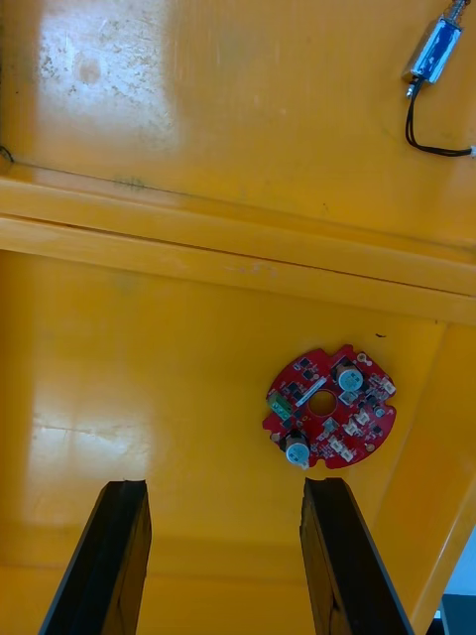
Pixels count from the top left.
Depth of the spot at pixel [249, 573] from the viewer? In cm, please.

The depth is 33.2 cm.

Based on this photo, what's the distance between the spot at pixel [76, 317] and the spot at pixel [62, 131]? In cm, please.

Estimated: 11.2 cm.

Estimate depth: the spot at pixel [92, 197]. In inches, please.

Roughly 6.7 in.

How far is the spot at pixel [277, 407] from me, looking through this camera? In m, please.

Around 0.263 m.

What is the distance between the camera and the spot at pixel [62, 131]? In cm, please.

Around 22.0 cm.

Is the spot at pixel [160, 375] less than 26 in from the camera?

yes

